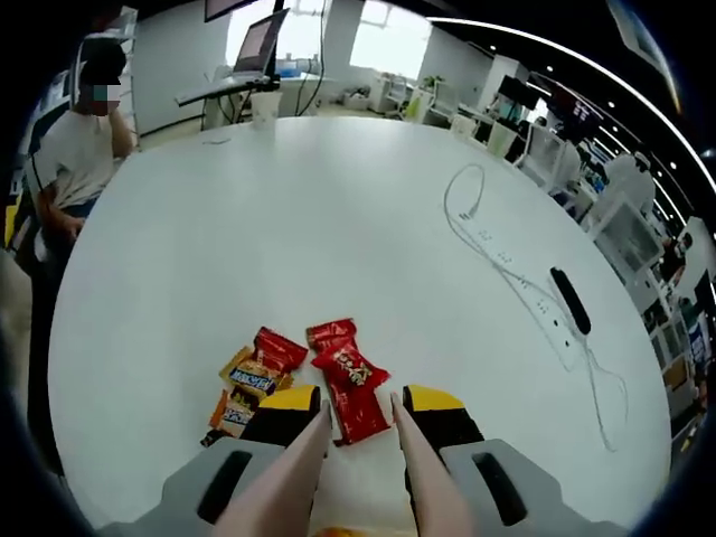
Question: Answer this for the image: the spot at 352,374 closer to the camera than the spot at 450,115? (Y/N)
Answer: Y.

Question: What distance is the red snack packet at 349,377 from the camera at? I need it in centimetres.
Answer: 12.4

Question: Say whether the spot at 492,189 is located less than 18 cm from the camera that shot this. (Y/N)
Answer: N.

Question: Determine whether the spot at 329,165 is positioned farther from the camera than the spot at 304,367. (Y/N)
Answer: Y.

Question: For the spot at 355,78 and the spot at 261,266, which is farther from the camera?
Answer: spot at 355,78

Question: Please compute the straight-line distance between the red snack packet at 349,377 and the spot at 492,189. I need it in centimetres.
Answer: 47.2

